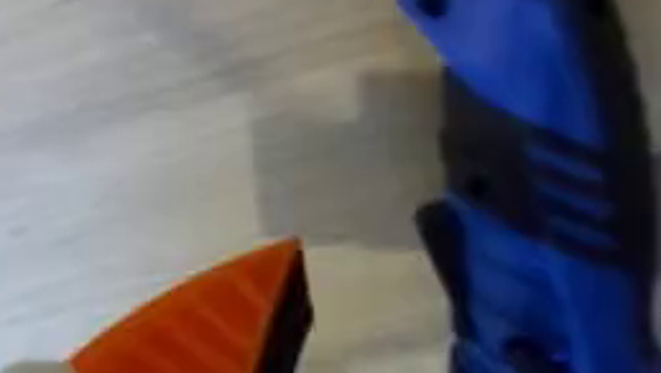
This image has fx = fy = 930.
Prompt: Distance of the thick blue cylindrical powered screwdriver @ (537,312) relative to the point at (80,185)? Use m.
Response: 0.13

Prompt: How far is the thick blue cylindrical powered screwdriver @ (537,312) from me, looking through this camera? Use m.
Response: 0.21

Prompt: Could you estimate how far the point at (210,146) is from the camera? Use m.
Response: 0.25

